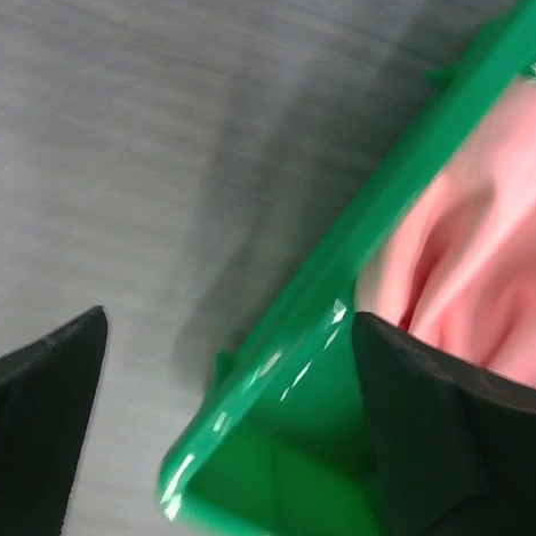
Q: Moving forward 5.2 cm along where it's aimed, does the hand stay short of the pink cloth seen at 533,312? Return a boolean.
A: False
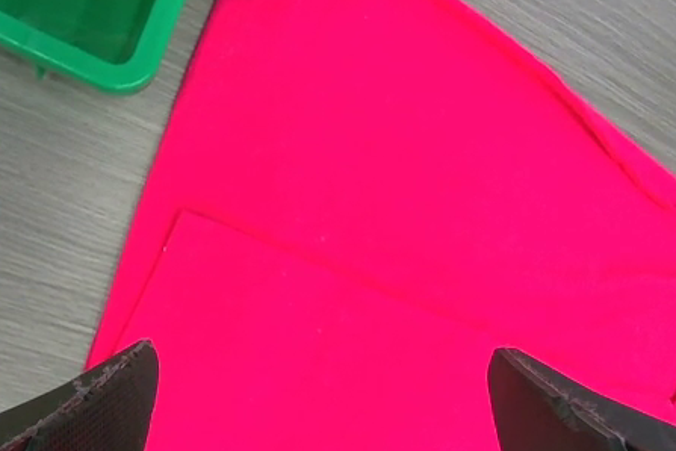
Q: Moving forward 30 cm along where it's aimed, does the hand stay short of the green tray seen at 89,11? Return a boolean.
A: False
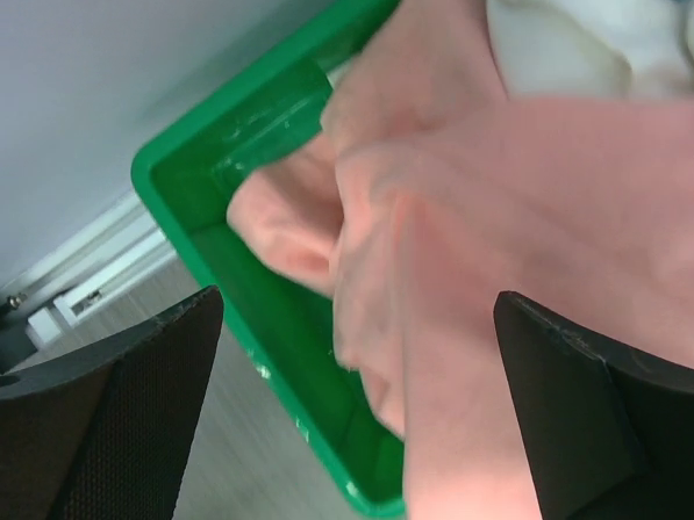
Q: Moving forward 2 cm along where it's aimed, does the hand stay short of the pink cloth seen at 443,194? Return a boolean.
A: True
